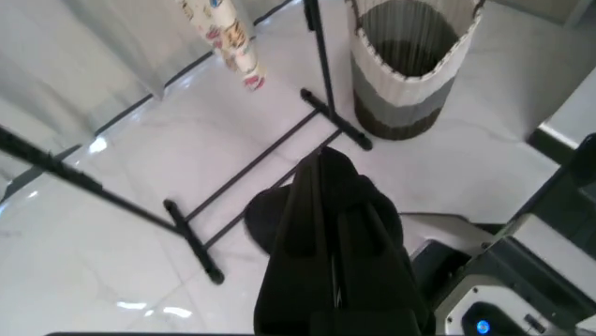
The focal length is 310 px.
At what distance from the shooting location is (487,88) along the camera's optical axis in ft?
3.84

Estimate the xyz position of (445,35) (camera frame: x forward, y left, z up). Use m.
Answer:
(0.975, -0.472, 0.425)

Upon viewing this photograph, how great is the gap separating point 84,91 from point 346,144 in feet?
3.75

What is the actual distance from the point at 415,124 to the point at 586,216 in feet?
1.97

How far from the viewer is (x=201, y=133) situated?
1.33 m

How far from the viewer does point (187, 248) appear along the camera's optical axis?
3.573ft

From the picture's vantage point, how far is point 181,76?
59.39 inches

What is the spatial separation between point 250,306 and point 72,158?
1.11 m

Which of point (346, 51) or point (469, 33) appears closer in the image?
point (469, 33)

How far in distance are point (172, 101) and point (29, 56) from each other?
532mm

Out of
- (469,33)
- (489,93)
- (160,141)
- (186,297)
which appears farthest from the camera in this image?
(160,141)

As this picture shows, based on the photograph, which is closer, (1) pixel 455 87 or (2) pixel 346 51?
(1) pixel 455 87

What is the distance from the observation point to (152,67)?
4.654 feet

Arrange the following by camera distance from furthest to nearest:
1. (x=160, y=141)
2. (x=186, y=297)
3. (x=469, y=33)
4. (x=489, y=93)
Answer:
1. (x=160, y=141)
2. (x=489, y=93)
3. (x=186, y=297)
4. (x=469, y=33)

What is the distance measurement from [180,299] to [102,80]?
996mm

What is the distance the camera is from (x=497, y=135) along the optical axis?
108.1 centimetres

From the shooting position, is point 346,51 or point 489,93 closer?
point 489,93

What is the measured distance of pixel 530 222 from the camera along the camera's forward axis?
471 mm

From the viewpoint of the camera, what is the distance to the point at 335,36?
1.47 m

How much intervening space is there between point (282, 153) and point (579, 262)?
3.012 ft

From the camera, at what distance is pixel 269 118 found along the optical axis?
130.0 centimetres

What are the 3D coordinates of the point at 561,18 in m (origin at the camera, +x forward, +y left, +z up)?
(1.222, -1.053, 0.597)

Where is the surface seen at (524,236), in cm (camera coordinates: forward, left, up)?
(46.6, -34.6, -10.4)
